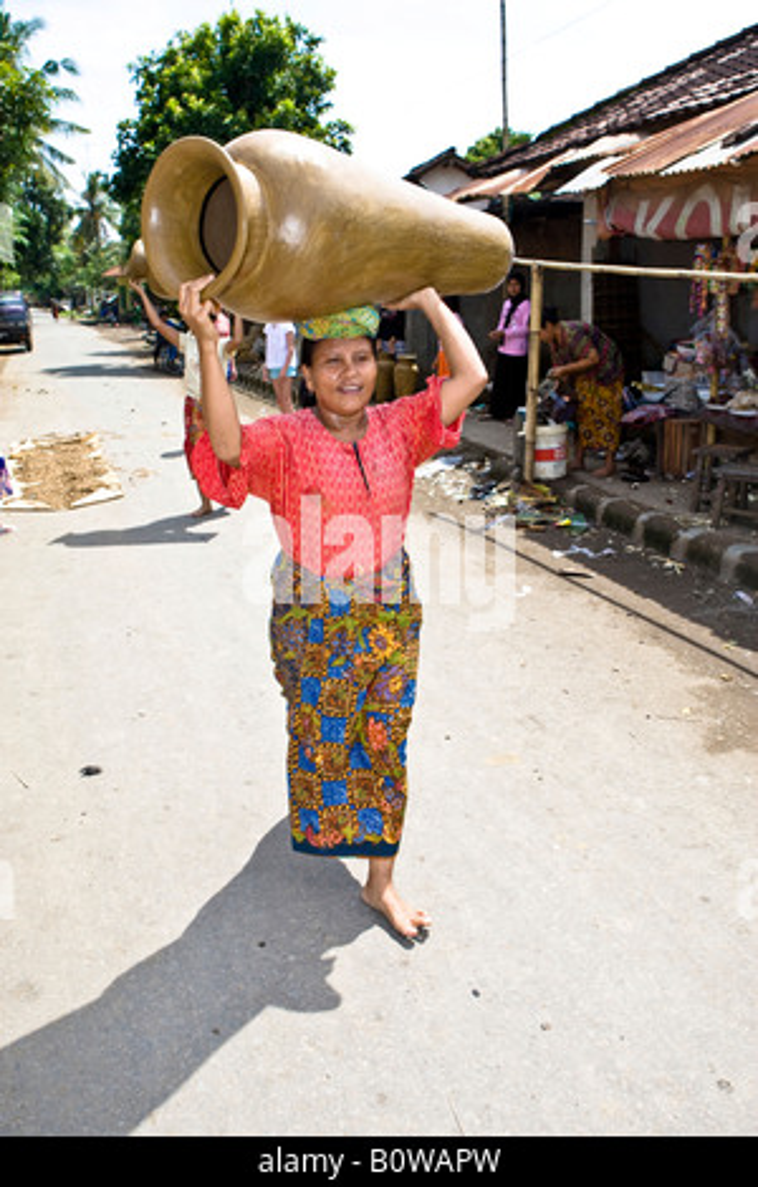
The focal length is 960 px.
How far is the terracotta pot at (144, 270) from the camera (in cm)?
270.3
